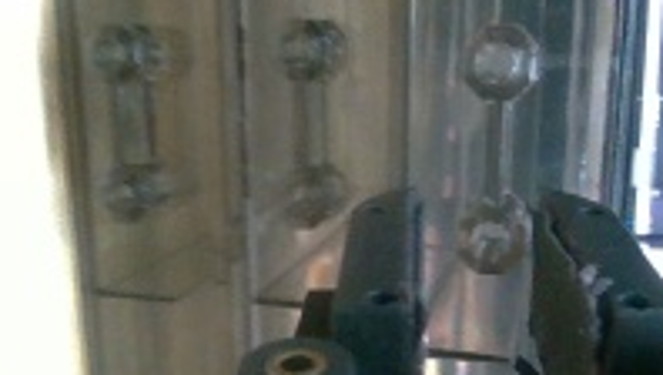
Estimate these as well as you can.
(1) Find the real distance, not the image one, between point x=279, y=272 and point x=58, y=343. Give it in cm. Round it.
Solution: 5cm
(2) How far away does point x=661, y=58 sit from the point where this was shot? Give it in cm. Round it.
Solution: 147cm
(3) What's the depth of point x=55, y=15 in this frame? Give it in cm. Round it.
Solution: 14cm
